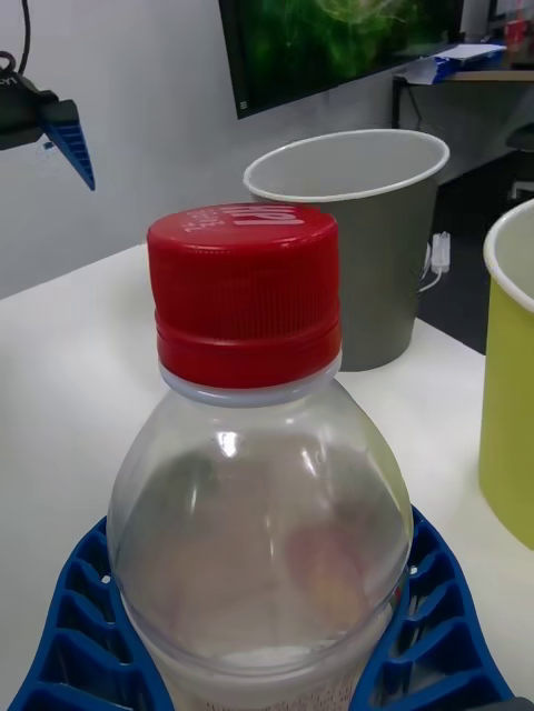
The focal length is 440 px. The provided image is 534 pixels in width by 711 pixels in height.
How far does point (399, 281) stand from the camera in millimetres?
459

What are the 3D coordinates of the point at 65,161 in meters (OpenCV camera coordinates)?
(-0.703, -0.705, 1.542)

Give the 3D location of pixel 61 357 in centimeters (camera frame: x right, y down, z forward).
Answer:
(-31.0, -0.3, 67.4)

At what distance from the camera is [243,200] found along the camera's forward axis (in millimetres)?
2010

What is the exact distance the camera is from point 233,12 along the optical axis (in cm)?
128.5

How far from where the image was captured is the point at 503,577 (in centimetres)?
33.5

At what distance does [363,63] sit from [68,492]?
5.880 feet

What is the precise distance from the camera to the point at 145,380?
23.63 inches

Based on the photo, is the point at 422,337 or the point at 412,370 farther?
the point at 422,337

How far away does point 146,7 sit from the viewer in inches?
56.63

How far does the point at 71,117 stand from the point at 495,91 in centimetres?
295.1

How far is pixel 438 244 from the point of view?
6.921 feet

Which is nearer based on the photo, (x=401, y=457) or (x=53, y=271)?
(x=401, y=457)

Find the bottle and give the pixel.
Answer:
(263, 522)

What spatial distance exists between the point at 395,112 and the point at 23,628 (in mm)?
2469

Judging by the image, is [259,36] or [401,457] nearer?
[401,457]

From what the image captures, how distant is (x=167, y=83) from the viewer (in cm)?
159.0

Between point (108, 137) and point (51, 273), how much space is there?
0.56 meters
